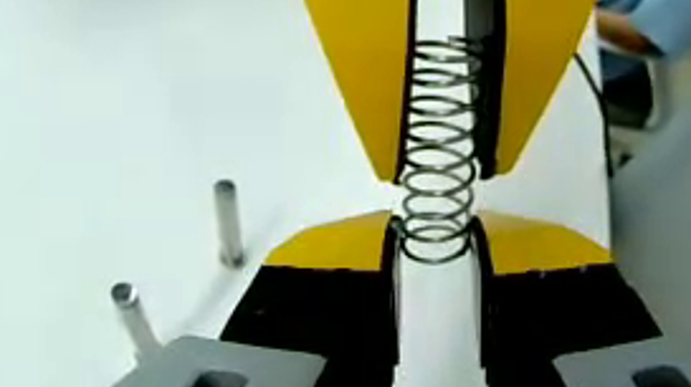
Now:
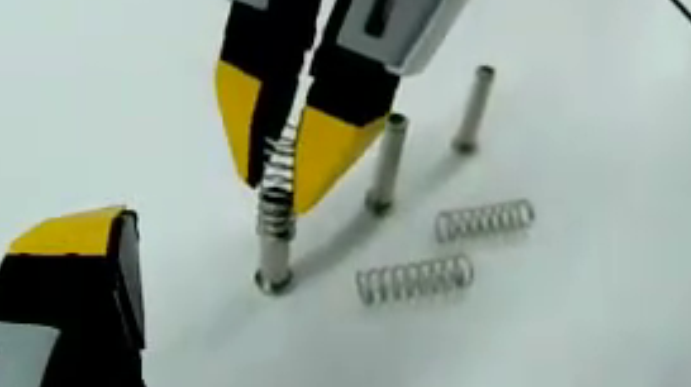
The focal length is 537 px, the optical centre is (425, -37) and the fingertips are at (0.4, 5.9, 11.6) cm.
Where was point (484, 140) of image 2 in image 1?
[249, 248]
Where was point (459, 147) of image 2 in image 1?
[231, 263]
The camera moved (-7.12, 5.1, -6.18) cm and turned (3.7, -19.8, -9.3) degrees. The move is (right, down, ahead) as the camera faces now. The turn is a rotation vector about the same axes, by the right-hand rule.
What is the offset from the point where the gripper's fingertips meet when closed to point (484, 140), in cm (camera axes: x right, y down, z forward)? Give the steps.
Same point in image 1: (249, 248)
Lens distortion: too large to triangulate
Depth by eye ≈ 34.2 cm
Right of the camera ≈ 3.9 cm
Down from the camera ≈ 11.8 cm
Offset = (right, down, depth) - fingertips = (3.9, 11.8, 34.2) - (0.4, 5.9, 11.6) = (3.5, 5.9, 22.6) cm
Would closing now pinch that exact spot? no
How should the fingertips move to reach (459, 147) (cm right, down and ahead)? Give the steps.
Same point in image 1: (231, 263)
Lens distortion: too large to triangulate
Depth by eye ≈ 32.9 cm
Right of the camera ≈ 2.2 cm
Down from the camera ≈ 11.8 cm
Offset = (right, down, depth) - fingertips = (2.2, 11.8, 32.9) - (0.4, 5.9, 11.6) = (1.8, 5.9, 21.3) cm
Would closing now pinch that exact spot? no
